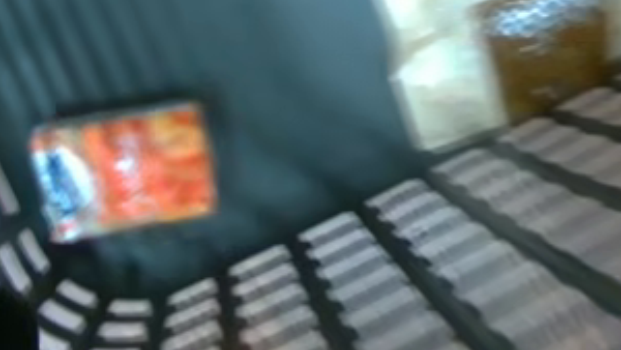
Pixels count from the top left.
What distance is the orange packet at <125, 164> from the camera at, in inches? 11.9 in.
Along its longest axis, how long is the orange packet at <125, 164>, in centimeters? It comes to about 7.6 cm.
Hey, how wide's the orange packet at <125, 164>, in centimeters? Just about 5.2 cm.
